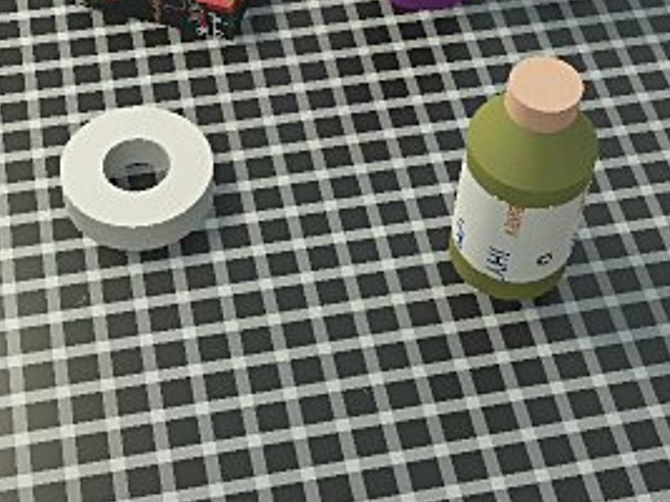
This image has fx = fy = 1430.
Pixel (548, 267) and pixel (36, 337): distance? Use meters.
Answer: 0.229 m
camera to pixel (621, 390) distance pls
Use meters.
Answer: 0.630 m
Report the depth value at pixel (518, 299). Use meters.
Answer: 0.655 m
Depth to pixel (36, 337), please. Use meters.
Answer: 0.634 m
How far off is pixel (480, 214) from whoever took this picture? Use meters.
Answer: 0.616 m
Checking: how far is pixel (101, 207) from pixel (480, 214)? Use meters.
Answer: 0.174 m
Does the gap between the lens and pixel (538, 397) exceed 0.41 m?
Answer: yep
How far back from the lens is pixel (548, 267)? Use meters.
Answer: 0.638 m
